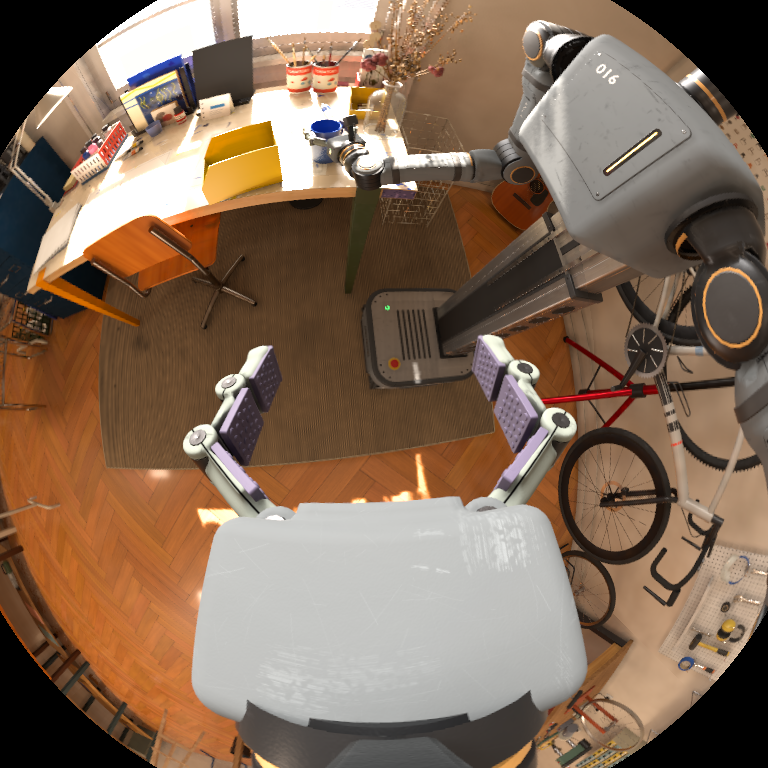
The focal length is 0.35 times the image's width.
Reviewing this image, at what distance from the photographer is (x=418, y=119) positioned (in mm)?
940

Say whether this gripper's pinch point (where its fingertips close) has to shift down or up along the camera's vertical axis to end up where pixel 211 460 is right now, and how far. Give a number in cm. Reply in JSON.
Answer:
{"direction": "down", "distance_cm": 4.1}

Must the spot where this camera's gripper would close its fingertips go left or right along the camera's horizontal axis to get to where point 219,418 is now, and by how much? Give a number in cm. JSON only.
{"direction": "left", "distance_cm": 6.0}

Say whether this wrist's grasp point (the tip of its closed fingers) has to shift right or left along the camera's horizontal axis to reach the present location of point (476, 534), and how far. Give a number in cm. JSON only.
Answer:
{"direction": "right", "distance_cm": 2.2}

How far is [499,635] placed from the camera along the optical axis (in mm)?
28

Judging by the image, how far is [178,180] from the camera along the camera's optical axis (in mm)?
454

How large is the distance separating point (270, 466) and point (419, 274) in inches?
48.89

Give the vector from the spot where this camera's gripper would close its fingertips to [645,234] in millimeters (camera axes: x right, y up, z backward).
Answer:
(255, 129, -1)

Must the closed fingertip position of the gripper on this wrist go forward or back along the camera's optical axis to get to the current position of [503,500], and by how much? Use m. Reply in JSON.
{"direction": "back", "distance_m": 0.070}

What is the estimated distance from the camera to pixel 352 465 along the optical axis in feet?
4.027

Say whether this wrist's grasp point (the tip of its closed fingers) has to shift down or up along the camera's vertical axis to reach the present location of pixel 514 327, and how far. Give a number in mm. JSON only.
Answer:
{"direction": "up", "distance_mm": 136}

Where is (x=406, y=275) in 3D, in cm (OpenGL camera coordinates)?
(12.0, 57.8, -135.1)

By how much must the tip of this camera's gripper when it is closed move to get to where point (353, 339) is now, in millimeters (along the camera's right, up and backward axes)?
(-142, 198, -1131)

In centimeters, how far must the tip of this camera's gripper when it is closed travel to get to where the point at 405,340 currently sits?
93.7

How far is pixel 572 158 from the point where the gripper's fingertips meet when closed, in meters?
0.321

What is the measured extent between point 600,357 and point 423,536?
6.124 ft

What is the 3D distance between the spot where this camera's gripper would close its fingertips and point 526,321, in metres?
0.595

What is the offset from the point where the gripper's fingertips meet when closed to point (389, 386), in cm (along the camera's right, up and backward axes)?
(2.6, -2.4, -90.2)

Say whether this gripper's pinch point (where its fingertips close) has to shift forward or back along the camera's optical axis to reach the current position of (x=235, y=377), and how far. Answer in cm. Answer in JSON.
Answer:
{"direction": "back", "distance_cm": 3.1}

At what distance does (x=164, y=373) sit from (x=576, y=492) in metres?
2.705
